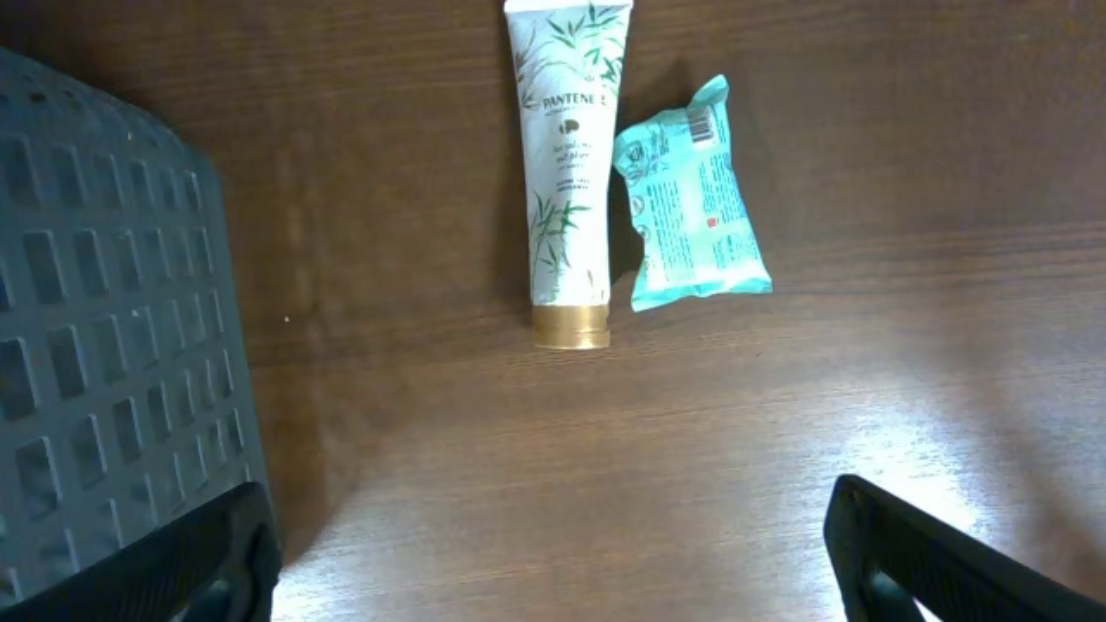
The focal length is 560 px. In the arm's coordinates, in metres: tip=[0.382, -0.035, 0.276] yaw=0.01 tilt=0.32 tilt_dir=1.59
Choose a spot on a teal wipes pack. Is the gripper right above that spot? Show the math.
Teal wipes pack: pixel (693, 225)
Going straight down, the gripper lands at: (554, 315)
Error right in the image ≈ 0.083 m
Error up in the image ≈ 0.053 m
Image right, in the arm's axes = (cos(yaw), sin(yaw)) = (cos(0.01), sin(0.01)) = (1.000, 0.010)
Image up, in the arm's axes = (-sin(yaw), cos(yaw)) = (-0.010, 1.000)
Move = error right × image right + error up × image up = 0.083 × (1.000, 0.010) + 0.053 × (-0.010, 1.000) = (0.082, 0.054) m
Target = tip + move = (0.382, -0.035) + (0.082, 0.054) = (0.464, 0.019) m
Distance to move = √(0.082² + 0.054²) = 0.098 m
Lined up (within 0.02 m)? 0.098 ≥ 0.02, so no
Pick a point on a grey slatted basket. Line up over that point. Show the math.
Grey slatted basket: pixel (128, 415)
Going straight down, the gripper lands at: (554, 315)
Error right in the image ≈ -0.186 m
Error up in the image ≈ -0.033 m
Image right, in the arm's axes = (cos(yaw), sin(yaw)) = (cos(0.01), sin(0.01)) = (1.000, 0.010)
Image up, in the arm's axes = (-sin(yaw), cos(yaw)) = (-0.010, 1.000)
Move = error right × image right + error up × image up = -0.186 × (1.000, 0.010) + (-0.033) × (-0.010, 1.000) = (-0.186, -0.035) m
Target = tip + move = (0.382, -0.035) + (-0.186, -0.035) = (0.196, -0.070) m
Distance to move = √((-0.186)² + (-0.035)²) = 0.189 m
Lined up already (within 0.02 m)? 0.189 ≥ 0.02, so no
